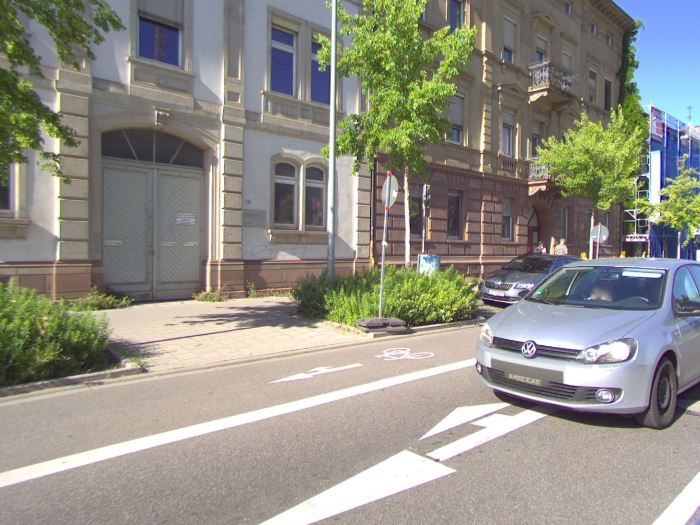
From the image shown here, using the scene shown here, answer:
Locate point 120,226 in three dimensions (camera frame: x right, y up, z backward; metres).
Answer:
(-5.37, 0.81, -11.21)

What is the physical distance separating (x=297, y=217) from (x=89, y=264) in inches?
221

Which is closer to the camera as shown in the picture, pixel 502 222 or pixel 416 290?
pixel 416 290

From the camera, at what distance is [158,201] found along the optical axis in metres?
11.7

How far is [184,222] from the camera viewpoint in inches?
478

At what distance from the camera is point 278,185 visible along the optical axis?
44.6 ft

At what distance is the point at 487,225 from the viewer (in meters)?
19.5

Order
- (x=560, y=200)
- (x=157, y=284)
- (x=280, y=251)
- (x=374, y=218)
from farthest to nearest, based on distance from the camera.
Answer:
(x=560, y=200), (x=374, y=218), (x=280, y=251), (x=157, y=284)

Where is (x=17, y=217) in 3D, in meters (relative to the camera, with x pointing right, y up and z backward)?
(-6.55, 0.85, -9.45)

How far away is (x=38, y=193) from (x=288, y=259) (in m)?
6.14

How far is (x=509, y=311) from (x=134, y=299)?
30.5 feet

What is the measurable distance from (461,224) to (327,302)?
10659 mm

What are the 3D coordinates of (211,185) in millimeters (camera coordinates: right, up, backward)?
(-3534, 1887, -12142)

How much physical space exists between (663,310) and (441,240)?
1348 centimetres

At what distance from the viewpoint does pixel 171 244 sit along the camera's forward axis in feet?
39.2

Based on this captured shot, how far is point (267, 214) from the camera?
13.1 m

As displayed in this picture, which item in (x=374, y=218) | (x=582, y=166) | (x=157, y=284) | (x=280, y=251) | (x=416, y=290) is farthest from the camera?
(x=582, y=166)

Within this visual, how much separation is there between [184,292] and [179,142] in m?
3.64

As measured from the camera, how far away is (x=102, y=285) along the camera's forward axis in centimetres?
1087

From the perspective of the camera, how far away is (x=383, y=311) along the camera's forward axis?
9.06 metres

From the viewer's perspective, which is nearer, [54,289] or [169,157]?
[54,289]

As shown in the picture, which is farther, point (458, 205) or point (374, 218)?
point (458, 205)

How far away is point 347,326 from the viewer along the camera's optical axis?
29.3ft
